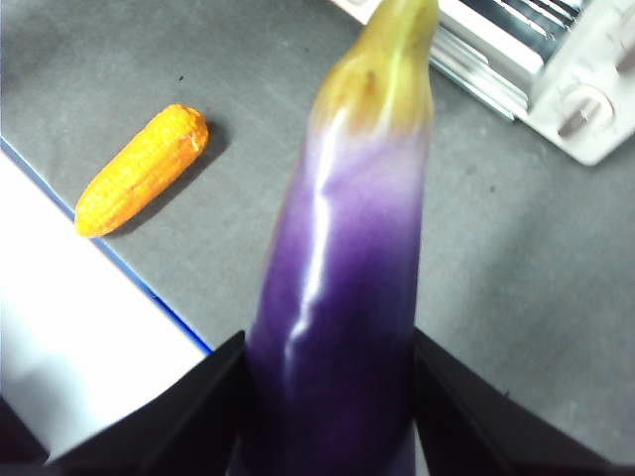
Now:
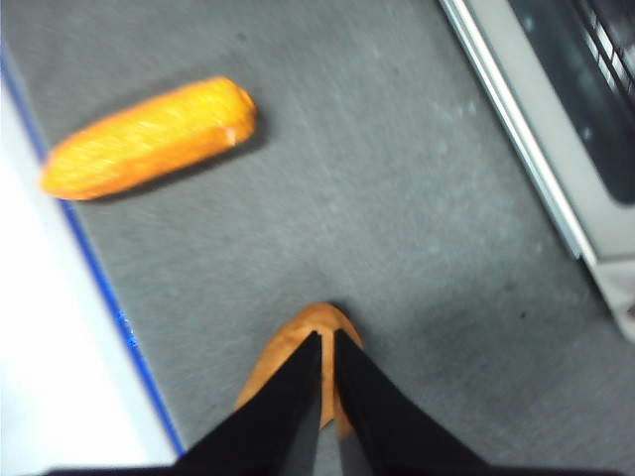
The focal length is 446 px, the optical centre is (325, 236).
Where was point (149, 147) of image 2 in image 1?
[136, 172]
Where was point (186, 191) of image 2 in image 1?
[182, 202]
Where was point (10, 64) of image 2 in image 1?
[29, 167]
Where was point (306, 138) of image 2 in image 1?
[257, 127]
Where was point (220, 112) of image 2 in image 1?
[176, 126]
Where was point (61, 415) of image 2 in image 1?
[149, 396]
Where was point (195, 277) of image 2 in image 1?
[212, 259]
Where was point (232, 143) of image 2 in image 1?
[198, 148]
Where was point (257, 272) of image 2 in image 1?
[257, 238]
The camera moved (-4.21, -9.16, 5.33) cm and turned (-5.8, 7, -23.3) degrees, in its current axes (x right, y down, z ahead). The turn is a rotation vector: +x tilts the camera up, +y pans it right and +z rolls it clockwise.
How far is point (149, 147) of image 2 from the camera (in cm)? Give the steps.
Match in image 1: (136, 172)
Lens distortion: small
Without the rotation = (136, 172) rotated by (5.8, -7, 23.3) degrees = (118, 33)
Disparity in y = 33 - 147 = -114 px
Pixels from centre = 33 - 236 = -203 px
Depth = (focal length * move down - pixels from centre * move ahead) / disparity = (446 * (-9.16) - (-203) * 5.33) / (-114) = (-4085.36 - (-1081.99)) / (-114) = -3003.37 / (-114) = 26.3 cm
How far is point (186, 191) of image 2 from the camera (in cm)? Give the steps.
Match in image 1: (182, 202)
Lens distortion: small
Without the rotation = (182, 202) rotated by (5.8, -7, 23.3) degrees = (154, 85)
Disparity in y = 85 - 191 = -106 px
Pixels from centre = 85 - 236 = -151 px
Depth = (focal length * move down - pixels from centre * move ahead) / disparity = (446 * (-9.16) - (-151) * 5.33) / (-106) = (-4085.36 - (-804.83)) / (-106) = -3280.53 / (-106) = 30.9 cm
